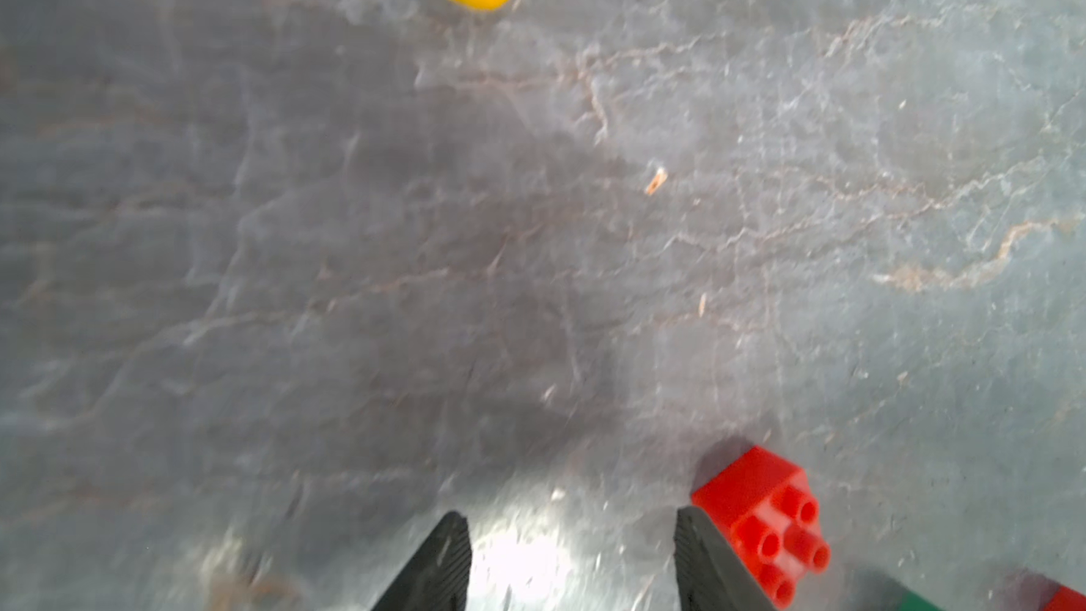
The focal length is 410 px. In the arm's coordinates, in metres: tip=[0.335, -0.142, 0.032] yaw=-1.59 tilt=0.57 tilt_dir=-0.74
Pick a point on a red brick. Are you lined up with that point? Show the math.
Red brick: at (765, 518)
Going straight down, the gripper lands at: (537, 493)
Error right in the picture: about 0.067 m
Error up in the picture: about -0.011 m
Picture right, in the arm's axes = (cos(yaw), sin(yaw)) = (cos(-1.59), sin(-1.59)) = (-0.019, -1.000)
Picture up, in the arm's axes = (-sin(yaw), cos(yaw)) = (1.000, -0.019)
Move = error right * picture right + error up * picture up = 0.067 * (-0.019, -1.000) + (-0.011) * (1.000, -0.019) = (-0.012, -0.067) m
Target = tip + move = (0.335, -0.142) + (-0.012, -0.067) = (0.323, -0.209) m
Distance to move = sqrt((-0.012)^2 + (-0.067)^2) = 0.068 m
Lined up (within 0.02 m)? 0.068 >= 0.02, so no
